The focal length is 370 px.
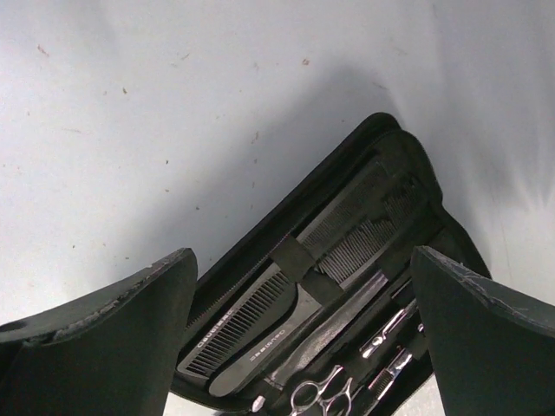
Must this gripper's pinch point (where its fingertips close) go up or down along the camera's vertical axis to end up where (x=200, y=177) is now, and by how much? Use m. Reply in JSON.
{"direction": "up", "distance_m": 0.038}

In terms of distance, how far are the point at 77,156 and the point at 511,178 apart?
32.8 cm

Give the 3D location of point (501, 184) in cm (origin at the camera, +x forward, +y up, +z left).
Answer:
(30.6, 2.1, -19.4)

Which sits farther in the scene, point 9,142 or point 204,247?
point 204,247

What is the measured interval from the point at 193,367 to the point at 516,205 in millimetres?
296

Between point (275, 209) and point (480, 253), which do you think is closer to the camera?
point (275, 209)

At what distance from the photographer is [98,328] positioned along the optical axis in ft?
0.271

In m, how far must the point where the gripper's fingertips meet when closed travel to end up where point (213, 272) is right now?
0.108

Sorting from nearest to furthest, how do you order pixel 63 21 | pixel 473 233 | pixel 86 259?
pixel 63 21
pixel 86 259
pixel 473 233

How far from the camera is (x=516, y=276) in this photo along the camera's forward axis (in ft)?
1.104

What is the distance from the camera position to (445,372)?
0.360 feet

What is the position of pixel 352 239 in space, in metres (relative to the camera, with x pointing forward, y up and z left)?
(0.254, -0.022, -0.052)

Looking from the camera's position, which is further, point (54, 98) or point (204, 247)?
point (204, 247)

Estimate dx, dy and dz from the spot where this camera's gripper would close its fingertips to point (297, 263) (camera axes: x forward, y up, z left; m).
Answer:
(0.095, -0.017, -0.003)

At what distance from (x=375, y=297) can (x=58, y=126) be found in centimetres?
23.0

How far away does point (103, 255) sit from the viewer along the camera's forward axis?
0.232m

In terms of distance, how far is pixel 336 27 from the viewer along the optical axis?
0.239 meters

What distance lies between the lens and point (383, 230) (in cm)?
26.2

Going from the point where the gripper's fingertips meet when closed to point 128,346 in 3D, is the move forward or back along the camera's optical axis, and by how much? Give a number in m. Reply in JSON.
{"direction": "back", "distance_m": 0.053}

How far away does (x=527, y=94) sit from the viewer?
29.4 centimetres

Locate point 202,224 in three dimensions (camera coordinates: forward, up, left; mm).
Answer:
(244, -10, 47)

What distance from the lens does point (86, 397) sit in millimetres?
78

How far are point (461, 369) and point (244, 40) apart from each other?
8.11 inches

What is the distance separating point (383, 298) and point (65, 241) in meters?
0.215

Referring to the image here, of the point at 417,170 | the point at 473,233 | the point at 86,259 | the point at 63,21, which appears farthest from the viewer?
the point at 473,233

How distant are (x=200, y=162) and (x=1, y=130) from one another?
102 mm

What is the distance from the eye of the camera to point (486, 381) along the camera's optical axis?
8.4 cm
